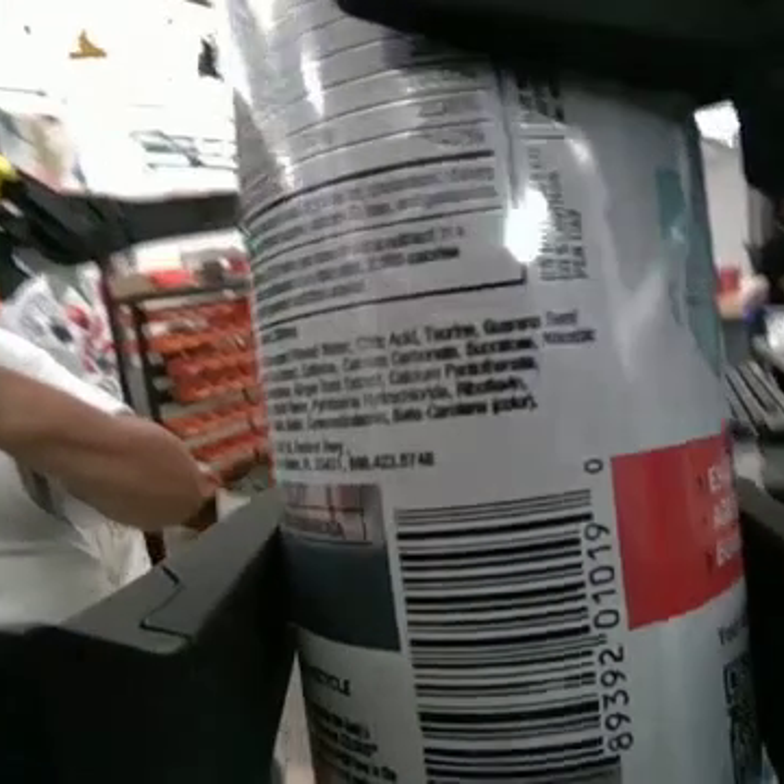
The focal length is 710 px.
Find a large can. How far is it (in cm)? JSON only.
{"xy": [473, 192], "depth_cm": 7.0}
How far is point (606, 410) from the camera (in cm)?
7.1
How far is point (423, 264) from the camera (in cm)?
7.0
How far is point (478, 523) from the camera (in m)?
0.07
